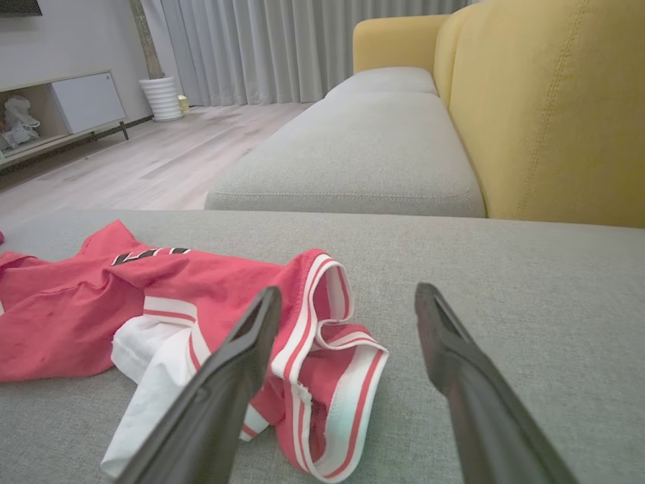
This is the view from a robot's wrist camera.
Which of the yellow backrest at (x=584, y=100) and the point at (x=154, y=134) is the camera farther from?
point at (x=154, y=134)

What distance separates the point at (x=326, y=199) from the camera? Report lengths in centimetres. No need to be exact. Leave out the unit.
62

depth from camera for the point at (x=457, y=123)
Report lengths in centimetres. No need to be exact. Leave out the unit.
109

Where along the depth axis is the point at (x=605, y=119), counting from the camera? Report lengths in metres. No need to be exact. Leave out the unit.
0.41

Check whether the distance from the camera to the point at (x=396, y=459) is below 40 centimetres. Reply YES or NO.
YES

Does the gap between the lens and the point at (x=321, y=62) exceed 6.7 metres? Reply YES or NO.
NO

